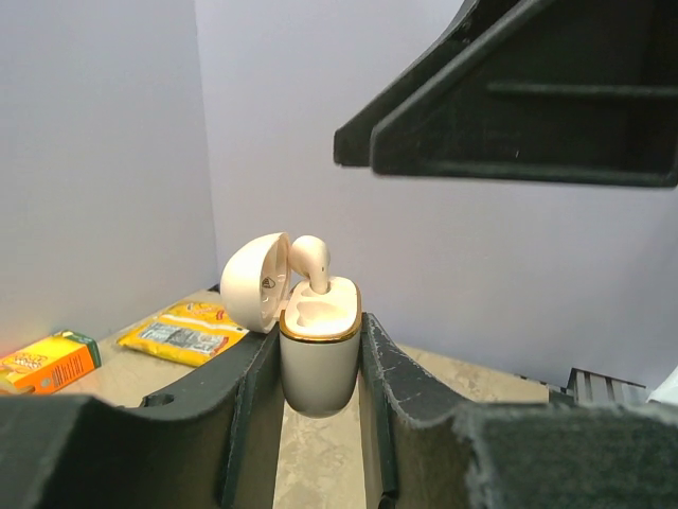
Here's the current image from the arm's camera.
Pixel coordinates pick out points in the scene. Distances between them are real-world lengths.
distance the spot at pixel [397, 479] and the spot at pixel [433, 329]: Approx. 0.710 m
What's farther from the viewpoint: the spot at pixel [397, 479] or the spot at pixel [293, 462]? The spot at pixel [293, 462]
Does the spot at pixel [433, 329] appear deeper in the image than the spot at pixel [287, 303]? Yep
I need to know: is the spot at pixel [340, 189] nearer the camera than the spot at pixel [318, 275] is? Nope
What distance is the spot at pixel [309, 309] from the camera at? Approx. 0.122 m
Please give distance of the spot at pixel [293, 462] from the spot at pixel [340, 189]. Approx. 0.451 m
